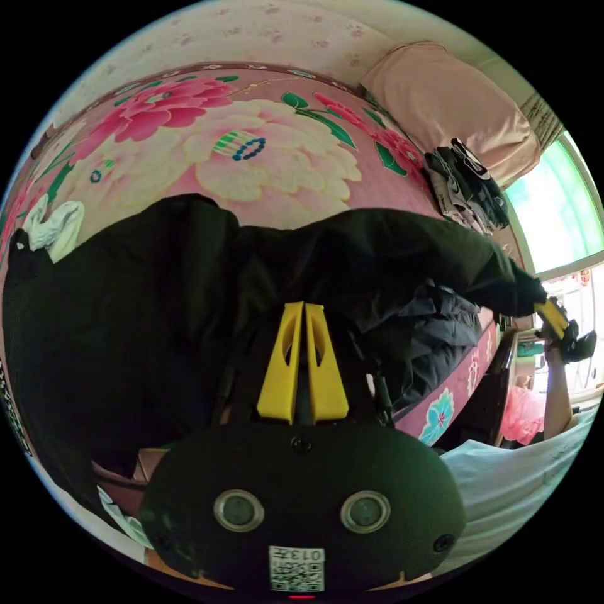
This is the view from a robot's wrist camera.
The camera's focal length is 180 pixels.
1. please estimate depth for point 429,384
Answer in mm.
221 mm.
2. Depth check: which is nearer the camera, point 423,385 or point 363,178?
Point 423,385.
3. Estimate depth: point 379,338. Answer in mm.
203 mm.
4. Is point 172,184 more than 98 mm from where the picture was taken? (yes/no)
Yes.
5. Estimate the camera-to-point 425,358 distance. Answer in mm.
226 mm.
